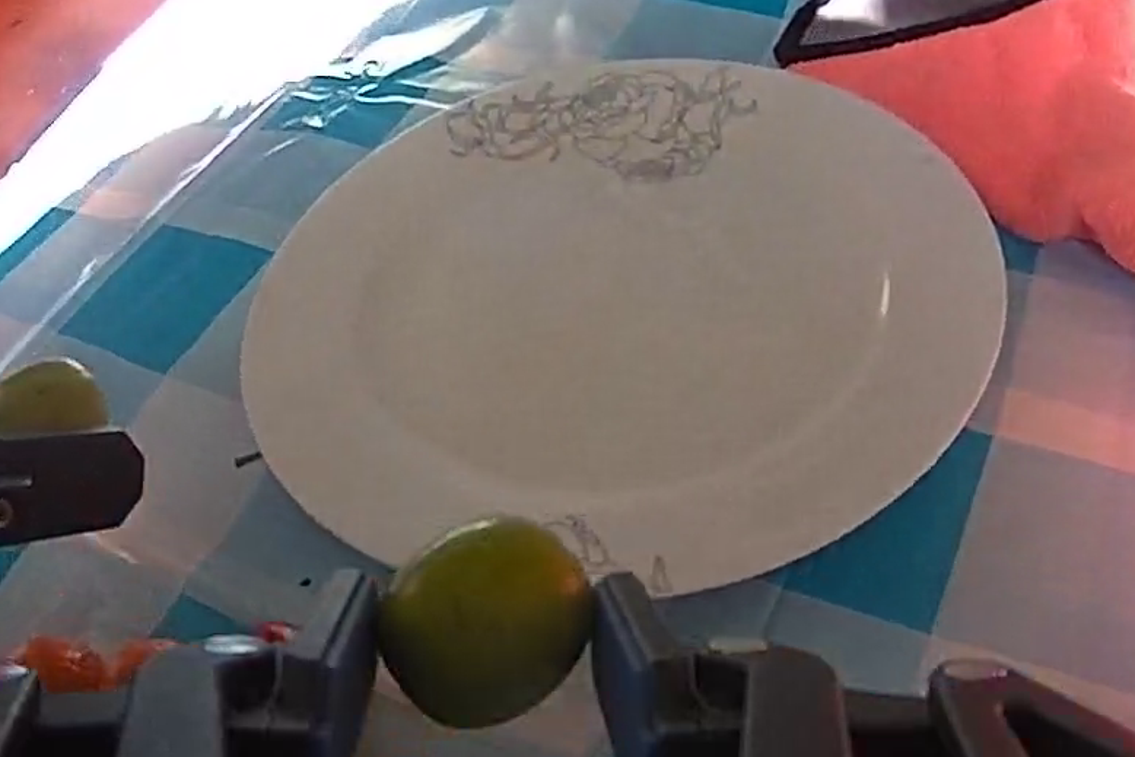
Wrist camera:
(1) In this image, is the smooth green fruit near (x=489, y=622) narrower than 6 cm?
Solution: yes
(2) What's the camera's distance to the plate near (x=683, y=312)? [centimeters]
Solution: roughly 28.7 cm
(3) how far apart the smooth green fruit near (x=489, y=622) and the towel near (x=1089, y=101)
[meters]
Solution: roughly 0.255 m
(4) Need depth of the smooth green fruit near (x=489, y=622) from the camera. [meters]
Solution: roughly 0.135 m
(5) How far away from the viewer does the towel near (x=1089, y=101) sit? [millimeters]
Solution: roughly 281 mm
